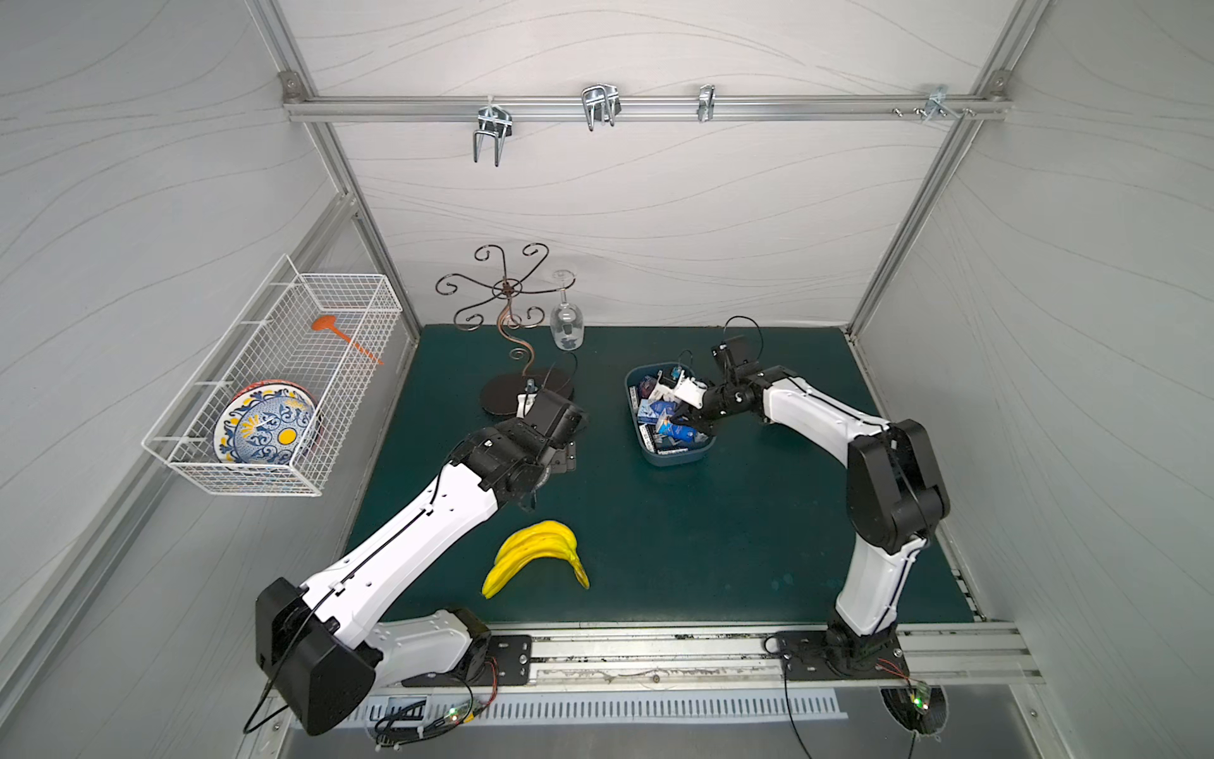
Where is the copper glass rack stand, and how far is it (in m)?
(510, 290), 0.867 m
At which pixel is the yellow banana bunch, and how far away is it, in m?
(547, 539), 0.822 m
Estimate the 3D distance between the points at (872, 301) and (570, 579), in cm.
97.5
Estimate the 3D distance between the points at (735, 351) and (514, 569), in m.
0.543
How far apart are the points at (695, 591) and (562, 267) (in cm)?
63.7
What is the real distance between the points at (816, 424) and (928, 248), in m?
0.678
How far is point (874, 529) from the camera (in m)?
0.520
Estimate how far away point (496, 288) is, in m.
0.868
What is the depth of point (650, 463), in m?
0.973
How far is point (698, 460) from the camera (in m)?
0.973
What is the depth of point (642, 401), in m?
1.009
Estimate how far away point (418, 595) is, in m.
0.458
